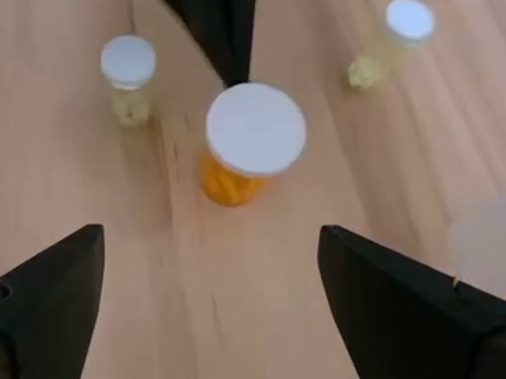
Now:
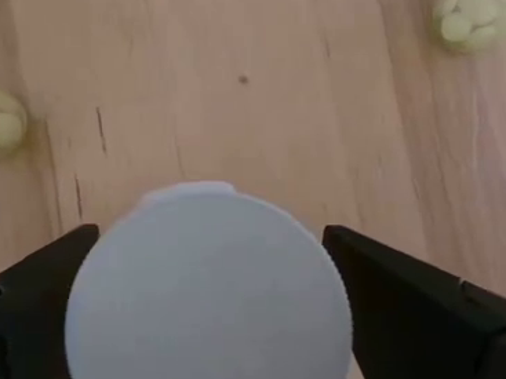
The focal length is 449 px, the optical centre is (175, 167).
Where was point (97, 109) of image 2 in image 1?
[183, 111]
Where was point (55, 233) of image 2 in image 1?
[162, 169]
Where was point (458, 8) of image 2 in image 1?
[354, 70]
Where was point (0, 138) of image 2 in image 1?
[142, 116]
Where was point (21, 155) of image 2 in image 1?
[144, 131]
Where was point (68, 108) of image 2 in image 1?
[168, 110]
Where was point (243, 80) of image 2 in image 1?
hidden
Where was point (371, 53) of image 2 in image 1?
[317, 91]
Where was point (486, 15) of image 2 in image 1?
[365, 71]
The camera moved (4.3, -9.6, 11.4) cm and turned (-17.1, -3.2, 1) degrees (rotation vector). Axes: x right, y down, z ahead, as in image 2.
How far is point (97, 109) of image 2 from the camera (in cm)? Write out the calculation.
Same point in image 1: (183, 111)
Lens distortion: small
With the camera's turn undone = (183, 111) rotated by (17.1, 3.2, -1) degrees = (208, -36)
Parallax in y = -36 − 109 = -145 px
Pixels from centre = -36 − 167 = -203 px
Depth = (focal length × move down − pixels from centre × move ahead) ÷ parallax = (449 × (-9.6) − (-203) × 11.4) ÷ (-145) = (-4310.4 − (-2314.2)) ÷ (-145) = -1996.2 ÷ (-145) = 13.8 cm
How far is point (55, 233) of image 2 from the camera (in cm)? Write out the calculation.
Same point in image 1: (162, 169)
Lens distortion: small
With the camera's turn undone = (162, 169) rotated by (17.1, 3.2, -1) degrees = (186, 31)
Parallax in y = 31 − 233 = -202 px
Pixels from centre = 31 − 167 = -136 px
Depth = (focal length × move down − pixels from centre × move ahead) ÷ parallax = (449 × (-9.6) − (-136) × 11.4) ÷ (-202) = (-4310.4 − (-1550.4)) ÷ (-202) = -2760 ÷ (-202) = 13.7 cm
